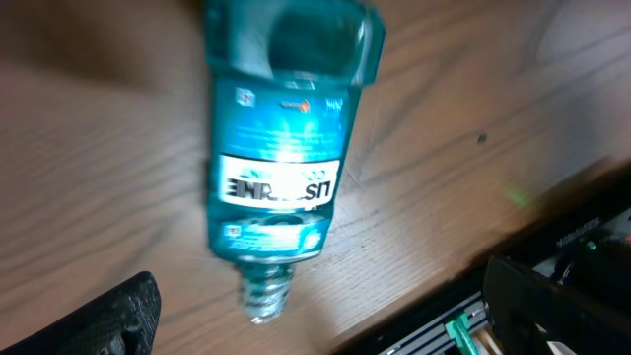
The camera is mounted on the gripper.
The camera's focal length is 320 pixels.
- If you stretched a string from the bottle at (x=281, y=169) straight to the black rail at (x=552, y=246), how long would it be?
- The distance is about 27.6cm.
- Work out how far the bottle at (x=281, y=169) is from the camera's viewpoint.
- Maybe 15.3cm.
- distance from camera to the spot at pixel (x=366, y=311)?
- Approximately 28.2cm.
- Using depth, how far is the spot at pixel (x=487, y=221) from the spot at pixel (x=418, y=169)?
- Close to 10.0cm.
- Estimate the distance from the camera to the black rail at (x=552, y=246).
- Somewhere near 28.7cm.
